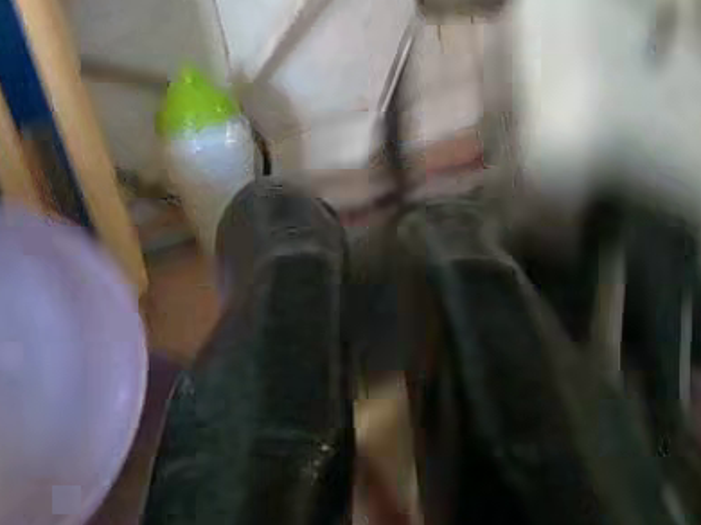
spatial distance the spot at pixel 70,124 to the spot at pixel 335,355 (inches):
11
sensor-to-spot at pixel 110,245 distance (inches):
13
the spot at pixel 72,247 distance from viewpoint (inches):
10
closer to camera (the spot at pixel 70,124 vs the spot at pixel 335,355):
spot at pixel 335,355
the spot at pixel 416,11 camera range (inches):
20
